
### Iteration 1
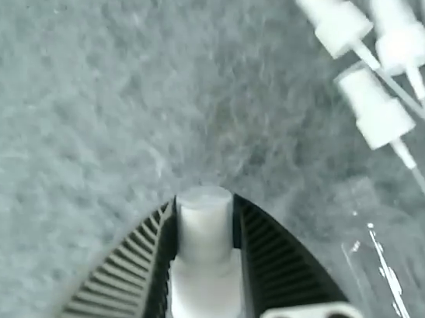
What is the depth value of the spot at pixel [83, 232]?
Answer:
The photo places the spot at pixel [83, 232] at a depth of 21.3cm.
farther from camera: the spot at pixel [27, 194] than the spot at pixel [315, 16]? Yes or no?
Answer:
Yes.

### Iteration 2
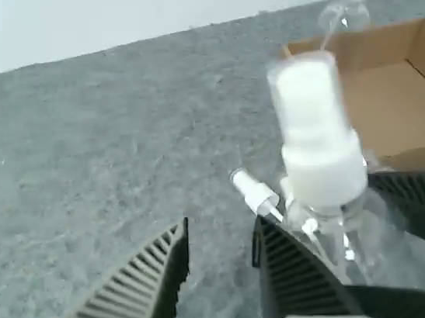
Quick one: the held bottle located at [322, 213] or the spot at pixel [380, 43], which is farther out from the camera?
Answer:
Between the spot at pixel [380, 43] and the held bottle located at [322, 213], the greater distance from the camera belongs to the spot at pixel [380, 43].
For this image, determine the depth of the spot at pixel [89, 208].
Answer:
The distance between the lens and the spot at pixel [89, 208] is 28.2cm.
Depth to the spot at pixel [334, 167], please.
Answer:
The spot at pixel [334, 167] appears at a camera distance of 11.0cm.

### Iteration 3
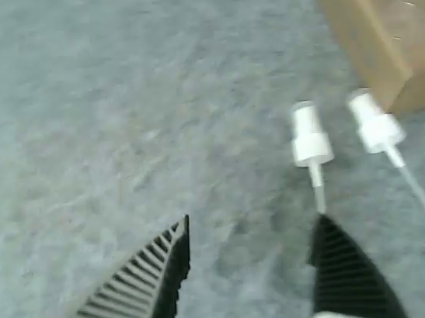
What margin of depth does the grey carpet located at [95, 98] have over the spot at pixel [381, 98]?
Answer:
Along the optical axis, the grey carpet located at [95, 98] is offset behind the spot at pixel [381, 98] by 5.0cm.
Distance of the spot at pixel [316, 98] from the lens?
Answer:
The photo places the spot at pixel [316, 98] at a depth of 24.3cm.
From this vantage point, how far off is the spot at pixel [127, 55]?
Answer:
The distance from the camera to the spot at pixel [127, 55] is 28.7cm.
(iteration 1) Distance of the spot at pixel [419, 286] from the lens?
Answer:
The spot at pixel [419, 286] sits 17.1cm from the camera.
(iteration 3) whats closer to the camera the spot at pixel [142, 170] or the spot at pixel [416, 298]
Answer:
Comparing how far the spot at pixel [142, 170] and the spot at pixel [416, 298] are from the camera, the nearer is the spot at pixel [416, 298].
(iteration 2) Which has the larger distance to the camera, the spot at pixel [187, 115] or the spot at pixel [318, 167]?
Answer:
Seen from the camera, of the spot at pixel [187, 115] and the spot at pixel [318, 167] the further one is the spot at pixel [187, 115].
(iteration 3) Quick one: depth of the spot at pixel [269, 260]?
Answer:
The spot at pixel [269, 260] appears at a camera distance of 21.4cm.
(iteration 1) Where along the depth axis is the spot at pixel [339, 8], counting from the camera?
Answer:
From the lens, the spot at pixel [339, 8] is about 18.0cm away.
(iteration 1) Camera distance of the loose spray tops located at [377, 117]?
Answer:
The distance between the lens and the loose spray tops located at [377, 117] is 17.4cm.
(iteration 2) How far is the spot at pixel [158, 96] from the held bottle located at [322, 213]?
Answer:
Between the spot at pixel [158, 96] and the held bottle located at [322, 213], the distance is 26.7cm.
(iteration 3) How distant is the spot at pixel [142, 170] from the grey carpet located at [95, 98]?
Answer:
Straight-line distance, the grey carpet located at [95, 98] to the spot at pixel [142, 170]: 7.3cm.
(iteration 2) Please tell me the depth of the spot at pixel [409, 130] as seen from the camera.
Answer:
The z-distance from the camera to the spot at pixel [409, 130] is 31.3cm.
